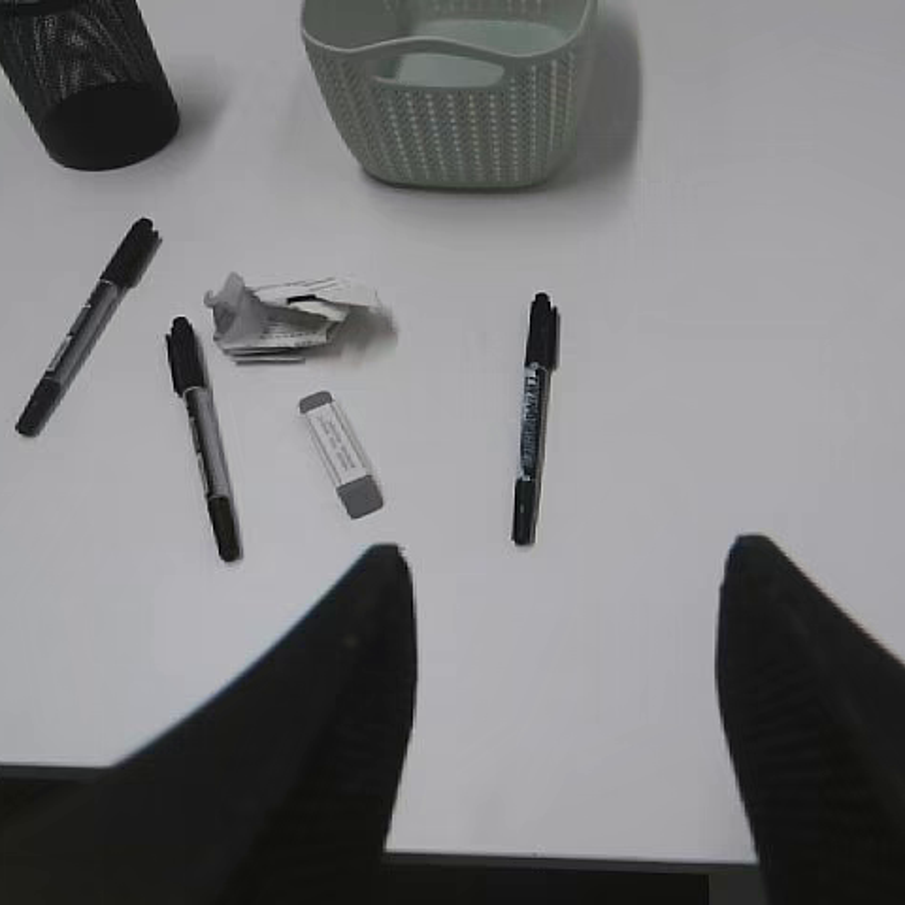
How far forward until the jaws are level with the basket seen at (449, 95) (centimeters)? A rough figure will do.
38 centimeters

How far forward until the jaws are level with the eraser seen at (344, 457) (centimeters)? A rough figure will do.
25 centimeters

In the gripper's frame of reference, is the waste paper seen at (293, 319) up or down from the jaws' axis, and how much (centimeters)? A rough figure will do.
Down 7 centimeters

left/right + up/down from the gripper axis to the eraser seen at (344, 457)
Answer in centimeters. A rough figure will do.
Left 9 centimeters, down 10 centimeters

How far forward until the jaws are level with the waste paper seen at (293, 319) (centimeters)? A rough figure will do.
33 centimeters

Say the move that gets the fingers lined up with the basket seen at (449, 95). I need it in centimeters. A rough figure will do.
Left 5 centimeters, up 3 centimeters

